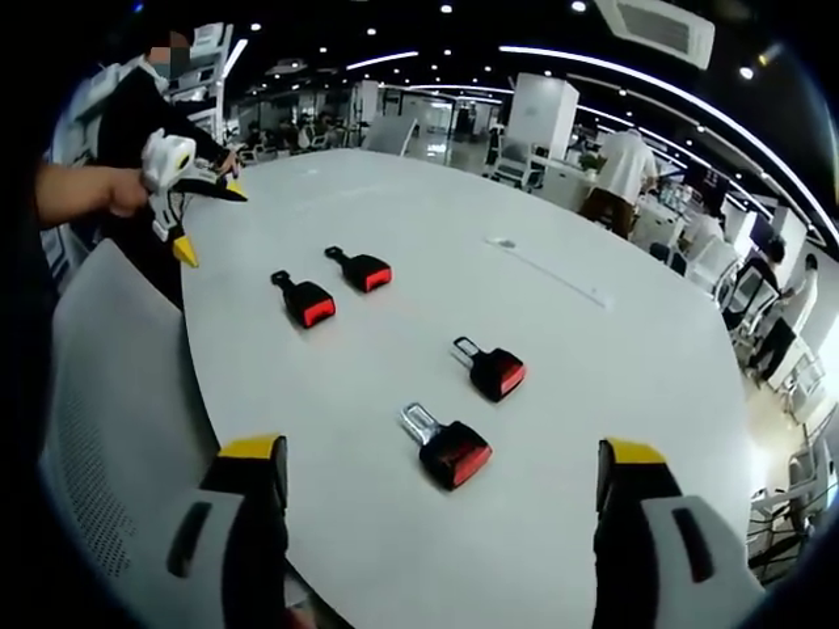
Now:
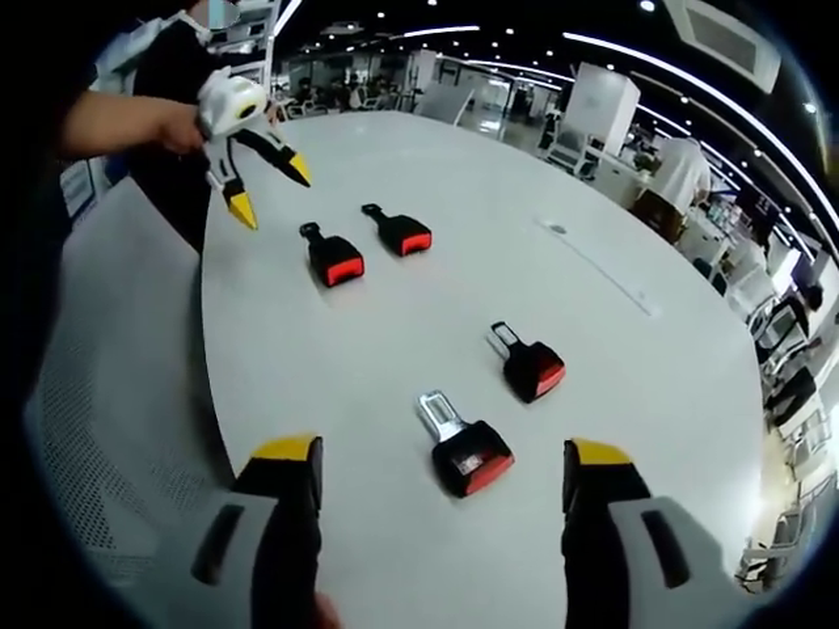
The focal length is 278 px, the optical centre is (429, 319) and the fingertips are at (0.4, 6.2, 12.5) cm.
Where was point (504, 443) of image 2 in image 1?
[480, 437]
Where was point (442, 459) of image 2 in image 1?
[428, 459]
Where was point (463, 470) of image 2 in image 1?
[449, 466]
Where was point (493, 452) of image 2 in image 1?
[472, 446]
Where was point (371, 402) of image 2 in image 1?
[358, 421]
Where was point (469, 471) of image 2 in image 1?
[454, 466]
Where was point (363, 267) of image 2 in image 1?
[334, 307]
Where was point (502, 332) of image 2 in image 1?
[464, 345]
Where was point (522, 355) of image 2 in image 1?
[484, 362]
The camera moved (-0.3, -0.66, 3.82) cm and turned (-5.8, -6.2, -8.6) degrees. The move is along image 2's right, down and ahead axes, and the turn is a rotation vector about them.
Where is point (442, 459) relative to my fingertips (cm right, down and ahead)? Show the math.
Match in image 1: (428, 459)
Lens distortion: small
With the camera's turn undone = (428, 459) rotated by (5.8, 6.2, 8.6) degrees = (439, 426)
Parallax in y = 426 - 459 = -33 px
Pixels from centre = 426 - 319 = 107 px
Depth = (focal length * move down - pixels from centre * move ahead) / parallax = (278 * (-0.66) - 107 * 3.82) / (-33) = (-183.48 - 408.74) / (-33) = -592.22 / (-33) = 17.9 cm
Right of the camera: about 0.9 cm
Down from the camera: about 9.9 cm
Offset = (right, down, depth) - fingertips = (0.9, 9.9, 17.9) - (0.4, 6.2, 12.5) = (0.5, 3.7, 5.4) cm
Between the fingers? no
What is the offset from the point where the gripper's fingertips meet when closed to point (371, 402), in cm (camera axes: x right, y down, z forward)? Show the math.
Match in image 1: (358, 421)
Lens distortion: too large to triangulate
Depth by eye: about 22.1 cm
Right of the camera: about -4.8 cm
Down from the camera: about 7.0 cm
Offset = (right, down, depth) - fingertips = (-4.8, 7.0, 22.1) - (0.4, 6.2, 12.5) = (-5.2, 0.8, 9.6) cm
Between the fingers? no
